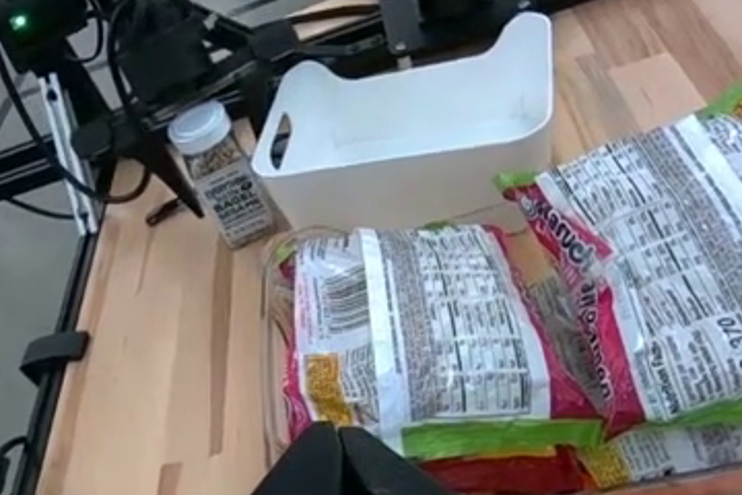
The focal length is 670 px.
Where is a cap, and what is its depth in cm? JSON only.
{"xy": [200, 126], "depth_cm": 46.5}
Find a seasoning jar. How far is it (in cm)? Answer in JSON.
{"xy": [227, 184], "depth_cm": 49.0}
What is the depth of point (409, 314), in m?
0.267
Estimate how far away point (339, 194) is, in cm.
44.9
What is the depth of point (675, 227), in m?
0.251
